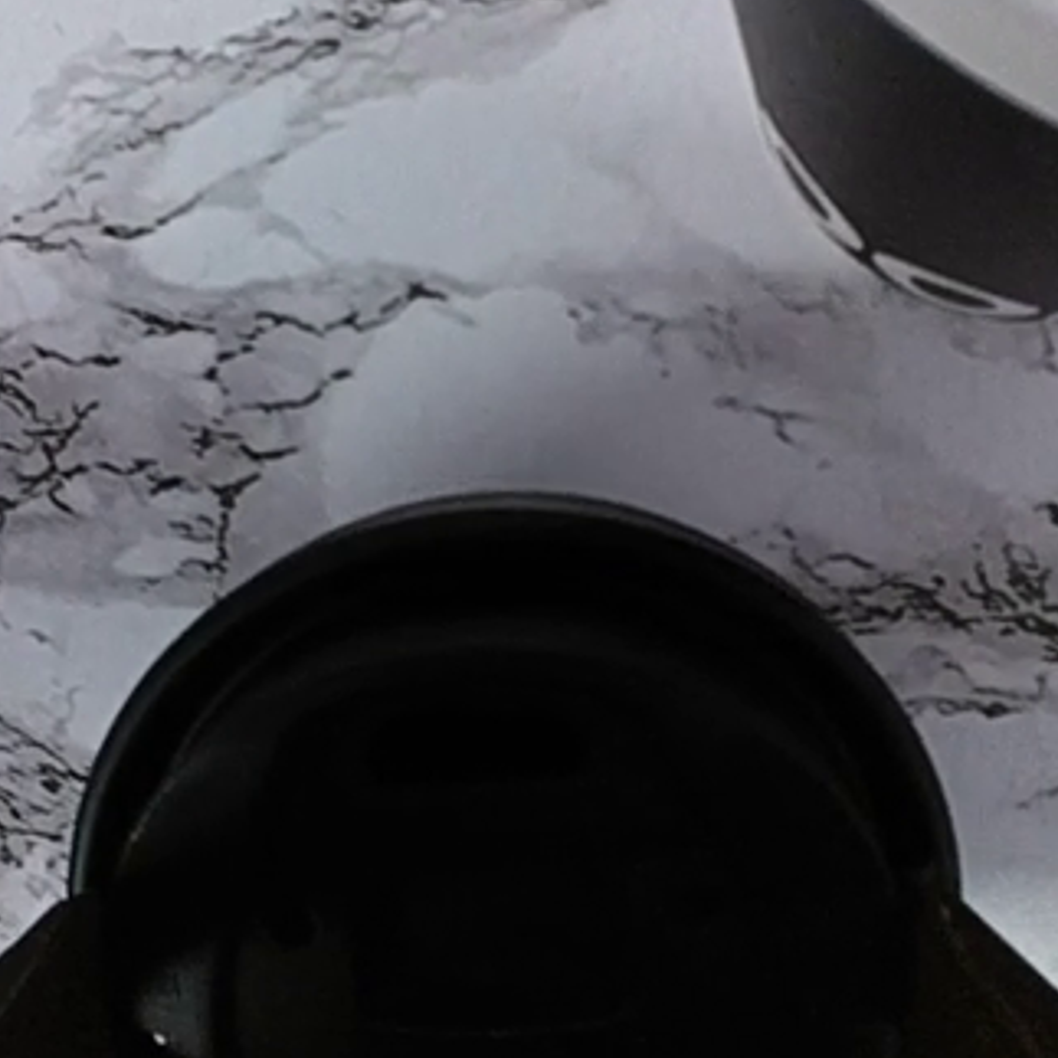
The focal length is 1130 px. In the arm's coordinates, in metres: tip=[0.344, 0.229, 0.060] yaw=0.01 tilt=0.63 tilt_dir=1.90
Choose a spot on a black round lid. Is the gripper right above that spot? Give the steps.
Black round lid: pixel (509, 840)
Spot straight below the gripper: (499, 963)
Error right in the picture ≈ 0.002 m
Error up in the picture ≈ 0.014 m
Picture right, in the arm's axes = (cos(yaw), sin(yaw)) = (cos(0.01), sin(0.01)) = (1.000, 0.010)
Picture up, in the arm's axes = (-sin(yaw), cos(yaw)) = (-0.010, 1.000)
Move = error right * picture right + error up * picture up = 0.002 * (1.000, 0.010) + 0.014 * (-0.010, 1.000) = (0.002, 0.014) m
Goal = tip + move = (0.344, 0.229) + (0.002, 0.014) = (0.346, 0.243) m
Distance to move = sqrt(0.002^2 + 0.014^2) = 0.014 m
Lined up (within 0.02 m)? 0.014 < 0.02, so yes
